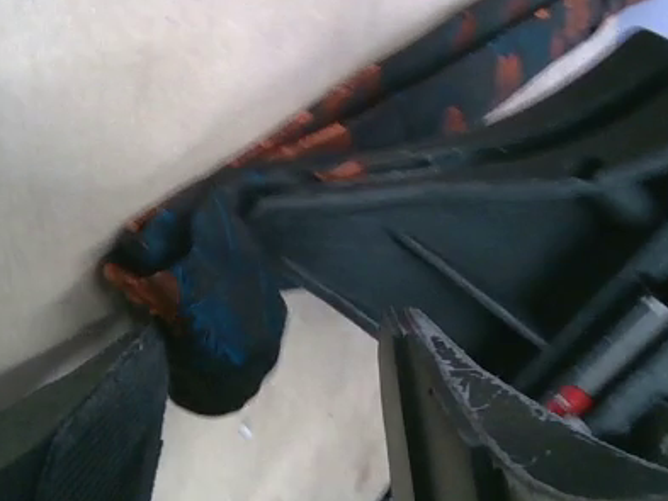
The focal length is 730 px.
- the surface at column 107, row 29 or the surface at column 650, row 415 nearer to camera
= surface at column 107, row 29
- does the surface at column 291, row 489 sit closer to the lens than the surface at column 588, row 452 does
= No.
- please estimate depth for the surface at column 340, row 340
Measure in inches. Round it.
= 10
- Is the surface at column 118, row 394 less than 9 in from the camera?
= Yes.
